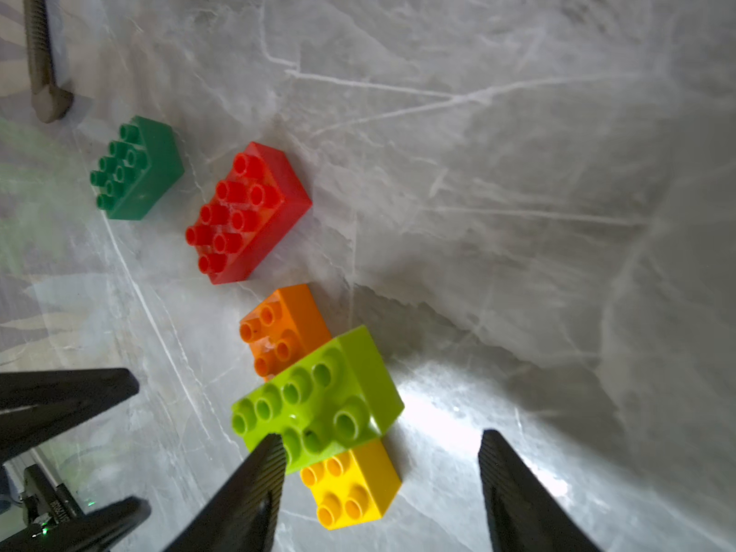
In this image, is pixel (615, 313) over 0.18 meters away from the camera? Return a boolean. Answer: False
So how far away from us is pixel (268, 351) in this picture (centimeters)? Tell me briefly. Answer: Looking through the camera, pixel (268, 351) is about 14 centimeters away.
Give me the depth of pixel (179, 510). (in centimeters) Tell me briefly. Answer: The camera is separated from pixel (179, 510) by 24 centimeters.
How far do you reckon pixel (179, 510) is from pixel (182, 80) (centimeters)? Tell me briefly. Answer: A straight line from pixel (179, 510) to pixel (182, 80) would be 28 centimeters long.
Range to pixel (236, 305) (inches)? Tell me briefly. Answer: The distance between the lens and pixel (236, 305) is 7 inches.
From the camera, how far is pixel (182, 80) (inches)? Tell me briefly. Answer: From the lens, pixel (182, 80) is about 7 inches away.
